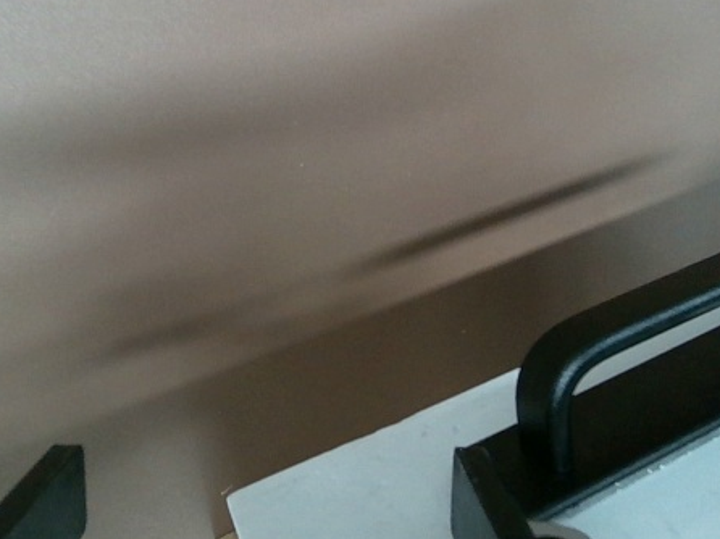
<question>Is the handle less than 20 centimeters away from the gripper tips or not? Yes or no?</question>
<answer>yes</answer>
